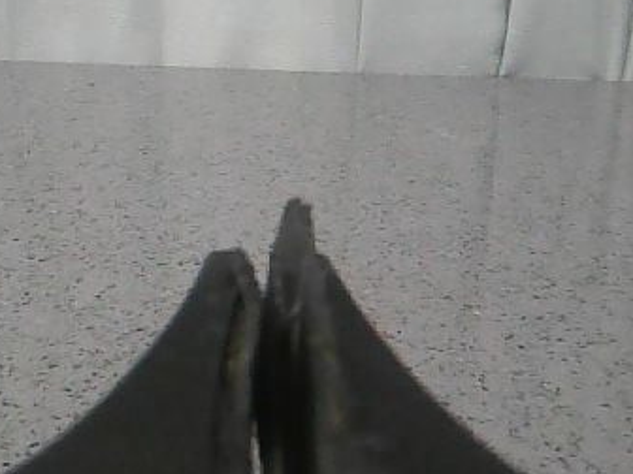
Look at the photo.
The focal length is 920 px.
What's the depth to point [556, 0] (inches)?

28.9 in

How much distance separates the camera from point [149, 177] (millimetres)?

504 mm

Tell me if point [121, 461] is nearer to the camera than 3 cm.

No

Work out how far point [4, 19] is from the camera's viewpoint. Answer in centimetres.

72.1 cm

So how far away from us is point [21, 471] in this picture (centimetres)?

6.9 cm

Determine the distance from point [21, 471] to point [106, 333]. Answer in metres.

0.286 m

